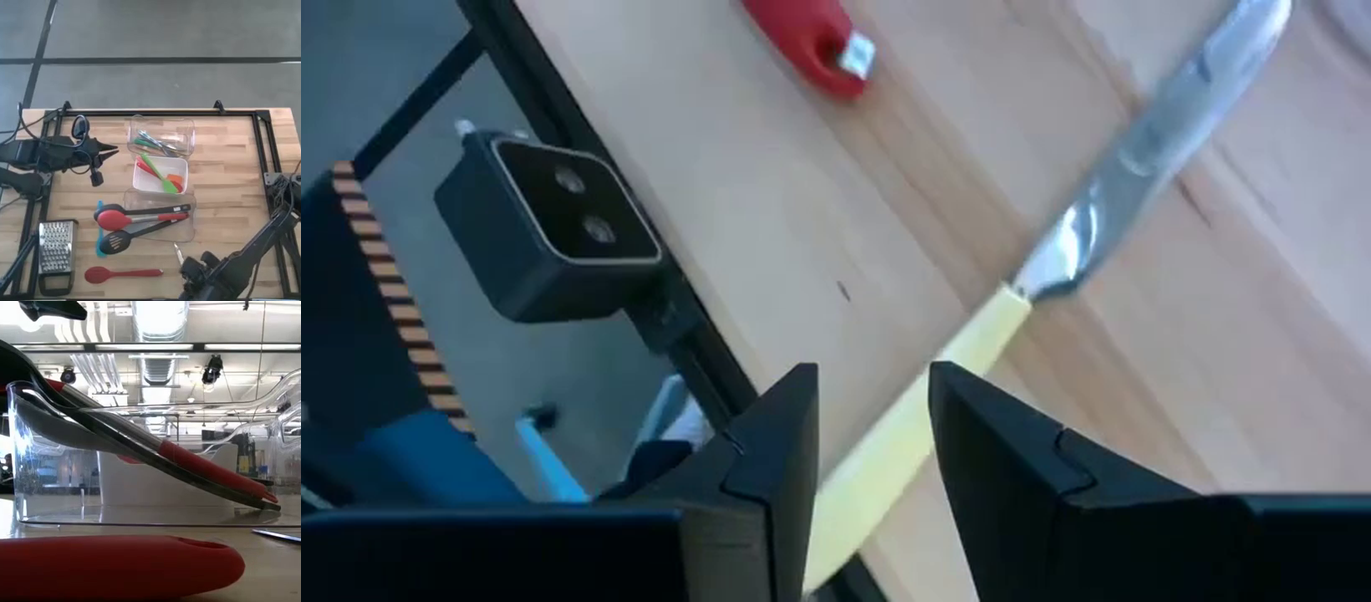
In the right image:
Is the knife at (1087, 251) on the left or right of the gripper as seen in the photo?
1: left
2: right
2
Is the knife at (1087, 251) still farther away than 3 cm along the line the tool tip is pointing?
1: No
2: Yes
2
